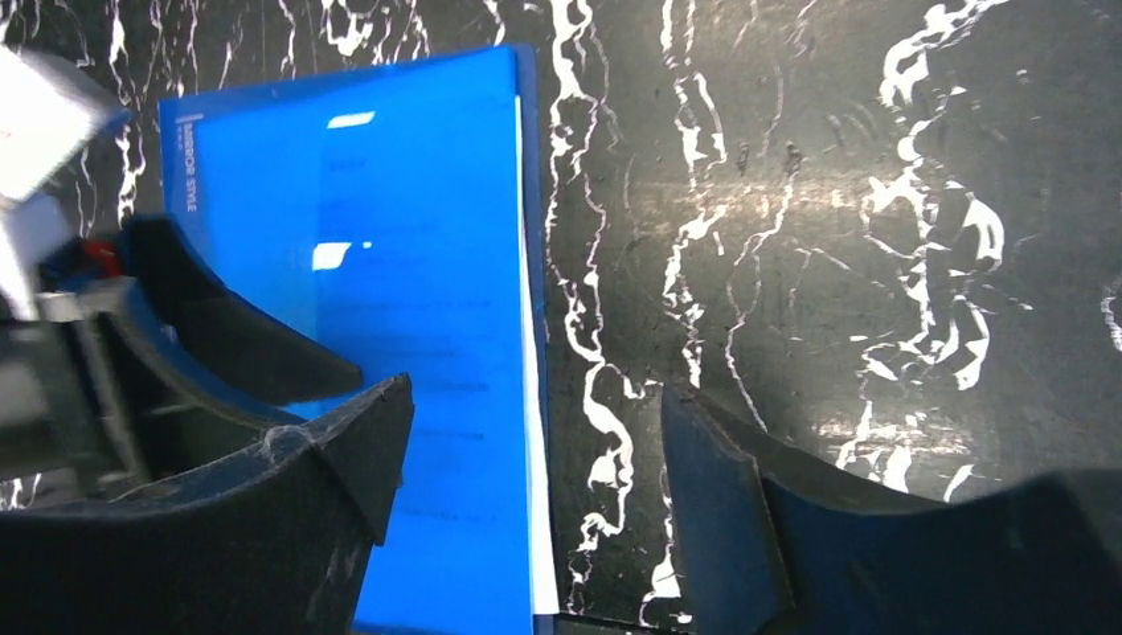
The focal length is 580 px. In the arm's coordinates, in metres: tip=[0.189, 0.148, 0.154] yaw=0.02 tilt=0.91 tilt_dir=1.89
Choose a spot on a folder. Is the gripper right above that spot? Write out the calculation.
Folder: pixel (352, 195)
Spot straight below the gripper: (644, 352)
Gap right in the picture ≈ -0.167 m
Gap up in the picture ≈ 0.087 m
Picture right, in the arm's axes = (cos(yaw), sin(yaw)) = (cos(0.02), sin(0.02)) = (1.000, 0.020)
Picture up, in the arm's axes = (-sin(yaw), cos(yaw)) = (-0.020, 1.000)
Move = gap right × picture right + gap up × picture up = -0.167 × (1.000, 0.020) + 0.087 × (-0.020, 1.000) = (-0.169, 0.084) m
New position = tip + move = (0.189, 0.148) + (-0.169, 0.084) = (0.020, 0.232) m
Distance to move = √((-0.169)² + 0.084²) = 0.189 m
Lined up (within 0.02 m)? 0.189 ≥ 0.02, so no
